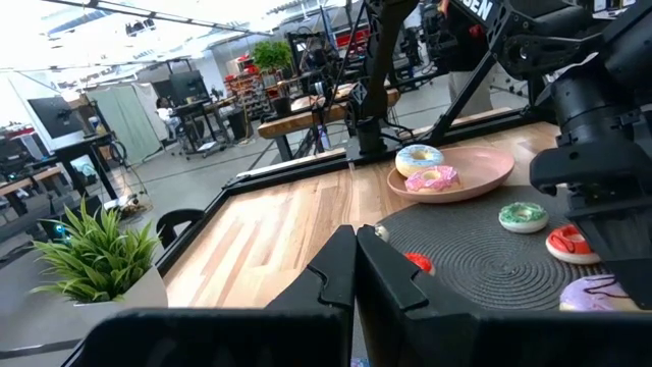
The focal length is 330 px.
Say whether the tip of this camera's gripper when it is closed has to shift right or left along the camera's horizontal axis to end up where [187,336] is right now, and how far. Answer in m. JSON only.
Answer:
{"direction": "left", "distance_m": 0.024}

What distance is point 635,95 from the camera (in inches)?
10.15

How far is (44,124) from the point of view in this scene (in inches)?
118.60

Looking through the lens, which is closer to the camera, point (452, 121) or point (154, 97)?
point (452, 121)

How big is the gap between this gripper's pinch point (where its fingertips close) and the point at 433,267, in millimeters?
280

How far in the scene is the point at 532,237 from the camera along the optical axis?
1.193 ft

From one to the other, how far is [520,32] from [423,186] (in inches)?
9.68

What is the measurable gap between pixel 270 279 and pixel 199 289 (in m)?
0.114

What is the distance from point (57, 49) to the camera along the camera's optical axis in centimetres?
390.0

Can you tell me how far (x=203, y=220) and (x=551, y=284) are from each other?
2.046ft

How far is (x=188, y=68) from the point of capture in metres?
4.462

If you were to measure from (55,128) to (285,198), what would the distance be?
349.7 centimetres

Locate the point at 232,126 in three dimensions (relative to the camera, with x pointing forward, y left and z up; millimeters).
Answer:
(4529, 1316, 831)

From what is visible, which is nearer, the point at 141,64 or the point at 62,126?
the point at 62,126

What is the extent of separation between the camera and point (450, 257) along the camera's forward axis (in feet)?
1.224

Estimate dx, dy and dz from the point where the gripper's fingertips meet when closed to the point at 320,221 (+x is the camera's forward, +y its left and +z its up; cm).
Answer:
(45.0, 2.4, -3.9)

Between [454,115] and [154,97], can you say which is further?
[154,97]

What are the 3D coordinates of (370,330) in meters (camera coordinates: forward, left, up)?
(0.081, -0.010, -0.035)

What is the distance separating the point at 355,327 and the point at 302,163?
1.901 feet

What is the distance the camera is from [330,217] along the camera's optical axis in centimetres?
56.1

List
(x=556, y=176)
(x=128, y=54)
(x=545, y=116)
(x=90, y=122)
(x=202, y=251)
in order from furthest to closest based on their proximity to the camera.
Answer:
(x=128, y=54) > (x=90, y=122) > (x=545, y=116) > (x=202, y=251) > (x=556, y=176)

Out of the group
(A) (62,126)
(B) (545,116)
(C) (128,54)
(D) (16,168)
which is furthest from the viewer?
(C) (128,54)

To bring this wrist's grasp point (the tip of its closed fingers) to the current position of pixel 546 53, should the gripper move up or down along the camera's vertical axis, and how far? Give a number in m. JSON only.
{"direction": "up", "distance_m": 0.141}

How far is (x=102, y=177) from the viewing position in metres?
3.326

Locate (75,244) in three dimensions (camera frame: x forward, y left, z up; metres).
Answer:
(0.378, 0.293, -0.066)

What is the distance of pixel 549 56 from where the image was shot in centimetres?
29.6

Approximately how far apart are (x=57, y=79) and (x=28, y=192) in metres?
1.666
